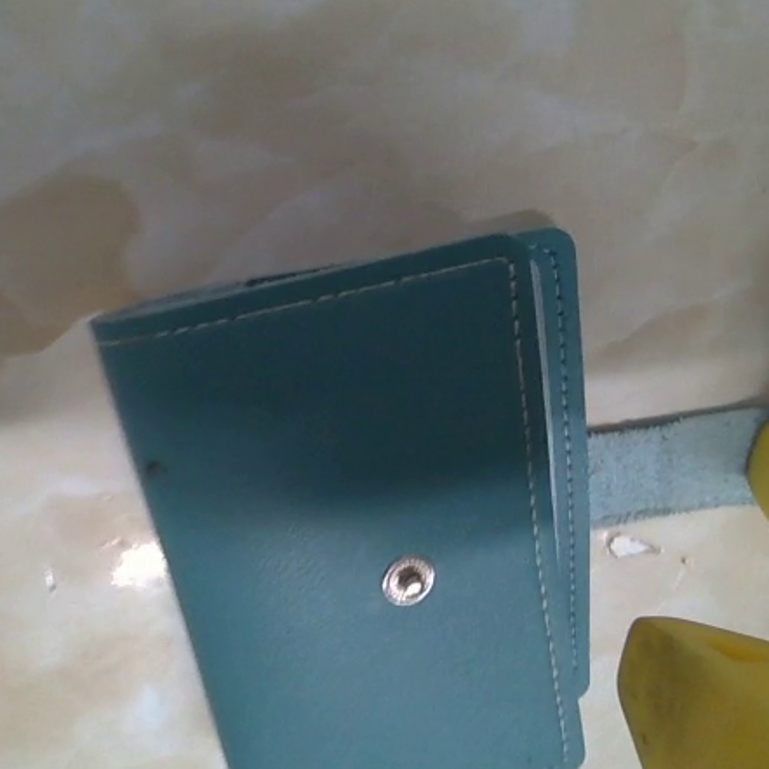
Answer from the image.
Measured at the fingertips, my distance to the card holder seen at (x=357, y=444) is three centimetres.
